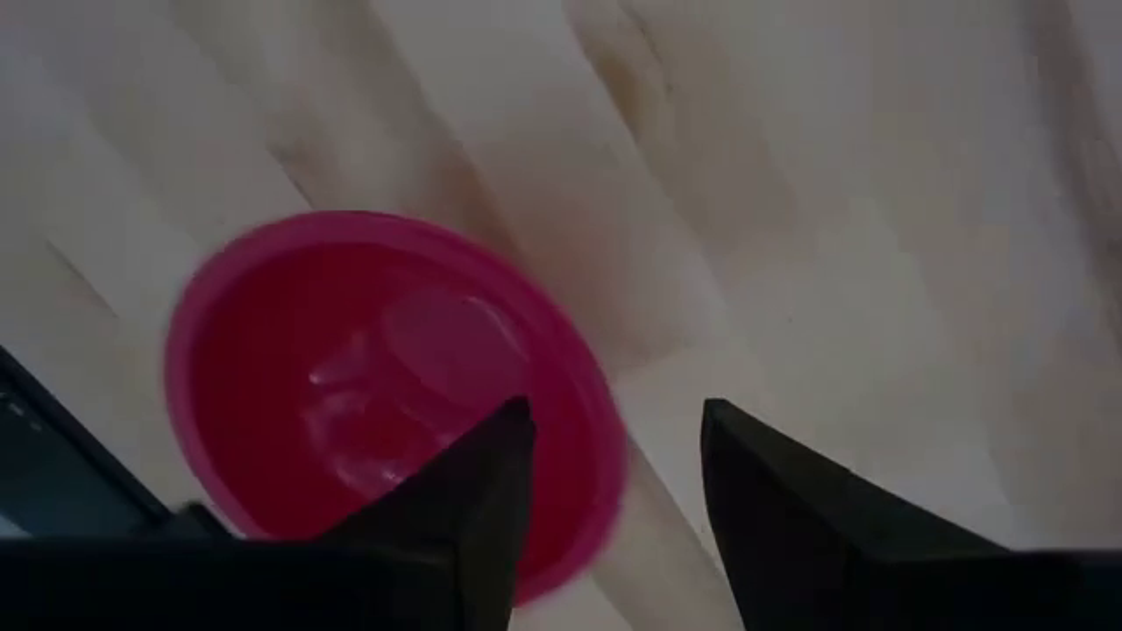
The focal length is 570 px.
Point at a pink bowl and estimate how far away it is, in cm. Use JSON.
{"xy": [367, 386], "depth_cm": 15.9}
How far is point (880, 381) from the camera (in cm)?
16.0
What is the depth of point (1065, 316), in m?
0.144
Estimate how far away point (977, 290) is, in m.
0.145
